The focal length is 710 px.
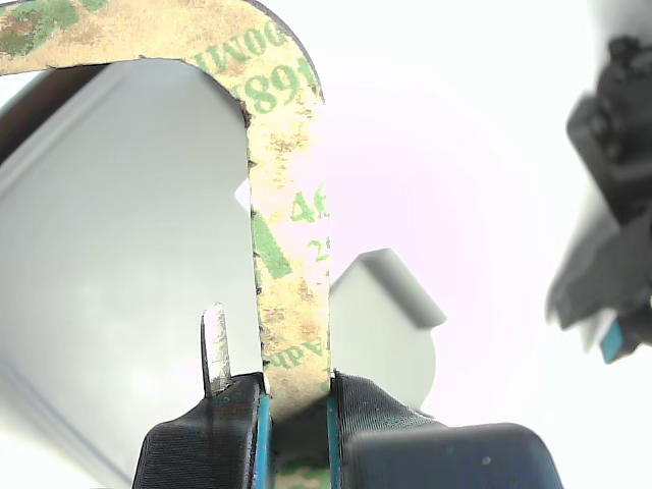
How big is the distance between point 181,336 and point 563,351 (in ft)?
1.081

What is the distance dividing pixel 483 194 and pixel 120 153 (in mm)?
272

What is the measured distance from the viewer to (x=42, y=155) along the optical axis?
0.292m

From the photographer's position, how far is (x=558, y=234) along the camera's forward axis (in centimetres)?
53.5

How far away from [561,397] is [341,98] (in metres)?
0.291

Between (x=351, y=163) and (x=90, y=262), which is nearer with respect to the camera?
(x=90, y=262)

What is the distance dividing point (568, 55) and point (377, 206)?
26.9cm

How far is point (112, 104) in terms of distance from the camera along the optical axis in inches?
12.19

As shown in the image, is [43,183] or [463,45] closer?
[43,183]

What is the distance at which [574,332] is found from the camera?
1.769ft

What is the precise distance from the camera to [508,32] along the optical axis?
52.6 centimetres

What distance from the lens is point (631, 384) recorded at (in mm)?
586

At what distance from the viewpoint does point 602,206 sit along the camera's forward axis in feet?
1.884

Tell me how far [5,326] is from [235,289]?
0.117 metres

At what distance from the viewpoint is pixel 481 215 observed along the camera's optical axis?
487 millimetres

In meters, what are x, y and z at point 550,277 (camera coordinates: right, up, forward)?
(0.166, -0.013, 0.526)

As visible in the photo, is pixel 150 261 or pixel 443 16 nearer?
pixel 150 261

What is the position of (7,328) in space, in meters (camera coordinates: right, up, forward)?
(-0.148, -0.030, 0.281)

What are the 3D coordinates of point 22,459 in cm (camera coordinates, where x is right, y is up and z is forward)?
(-14.6, -9.3, 28.1)

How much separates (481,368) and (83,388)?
0.282 meters

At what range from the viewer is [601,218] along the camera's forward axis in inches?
22.53
